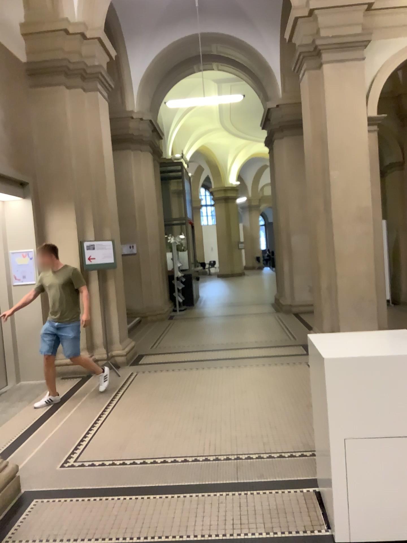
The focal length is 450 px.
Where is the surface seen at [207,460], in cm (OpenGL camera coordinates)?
(3, -142, -338)

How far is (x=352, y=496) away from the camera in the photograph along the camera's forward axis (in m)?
2.32

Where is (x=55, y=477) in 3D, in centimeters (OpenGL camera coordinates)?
(-108, -150, -329)

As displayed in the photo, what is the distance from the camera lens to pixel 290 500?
277cm

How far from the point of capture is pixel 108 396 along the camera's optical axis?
4984 millimetres

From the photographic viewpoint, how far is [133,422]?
423 cm

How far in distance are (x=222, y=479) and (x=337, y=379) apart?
130 cm

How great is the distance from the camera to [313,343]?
258 centimetres

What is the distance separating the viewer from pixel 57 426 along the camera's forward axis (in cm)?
424

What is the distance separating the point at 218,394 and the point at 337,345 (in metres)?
2.59

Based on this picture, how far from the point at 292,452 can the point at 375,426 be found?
1255 millimetres

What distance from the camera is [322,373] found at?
7.70ft

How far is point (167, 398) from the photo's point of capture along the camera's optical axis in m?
4.80

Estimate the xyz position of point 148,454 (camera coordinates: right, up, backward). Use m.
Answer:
(-0.44, -1.44, -3.56)

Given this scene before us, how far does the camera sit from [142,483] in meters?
3.11
